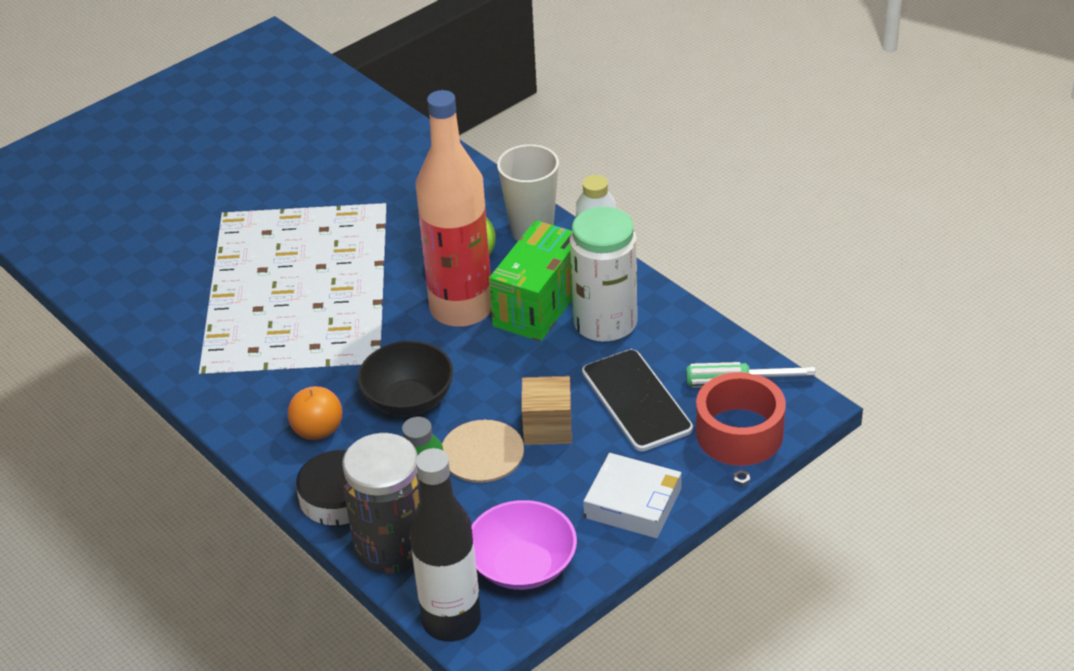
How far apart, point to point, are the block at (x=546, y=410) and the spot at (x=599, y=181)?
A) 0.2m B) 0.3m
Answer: B
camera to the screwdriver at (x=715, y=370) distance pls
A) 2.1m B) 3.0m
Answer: A
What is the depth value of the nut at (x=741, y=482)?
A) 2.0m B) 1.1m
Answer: A
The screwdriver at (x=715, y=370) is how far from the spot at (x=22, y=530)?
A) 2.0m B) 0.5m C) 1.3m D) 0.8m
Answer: C
